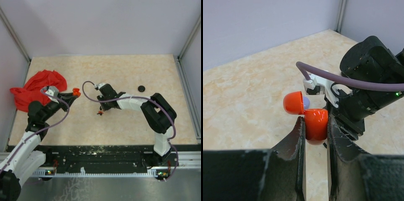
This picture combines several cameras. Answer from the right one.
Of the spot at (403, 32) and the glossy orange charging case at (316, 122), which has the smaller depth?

The nearer one is the glossy orange charging case at (316, 122).

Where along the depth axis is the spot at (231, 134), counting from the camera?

40.6 cm from the camera.

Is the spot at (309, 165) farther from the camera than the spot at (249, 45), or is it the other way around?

The spot at (249, 45) is farther.

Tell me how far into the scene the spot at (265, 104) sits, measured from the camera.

The spot at (265, 104) sits about 48.1 cm away.

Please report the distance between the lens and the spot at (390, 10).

The depth is 69.2 cm.

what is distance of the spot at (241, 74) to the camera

About 57.0 cm.

